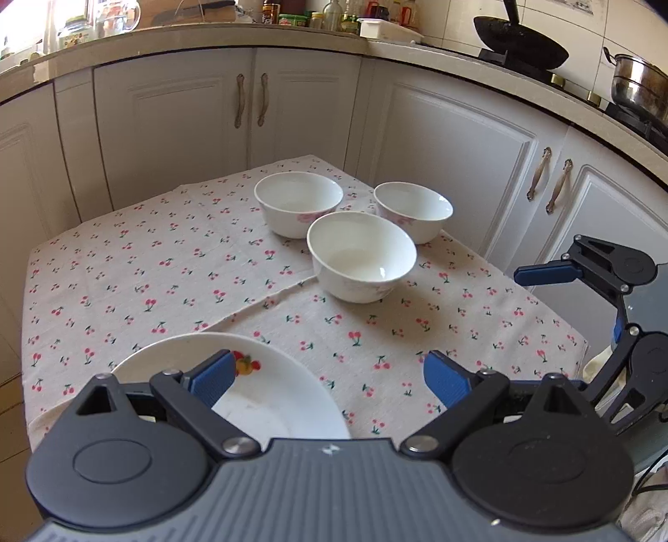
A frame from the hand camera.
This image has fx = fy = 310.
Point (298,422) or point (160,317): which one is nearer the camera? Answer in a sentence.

Measured from the camera, the closer of point (298,422) and point (160,317) is point (298,422).

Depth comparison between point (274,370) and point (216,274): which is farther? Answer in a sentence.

Of point (274,370) and point (216,274), the one farther from the camera is point (216,274).

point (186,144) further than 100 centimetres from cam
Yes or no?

no

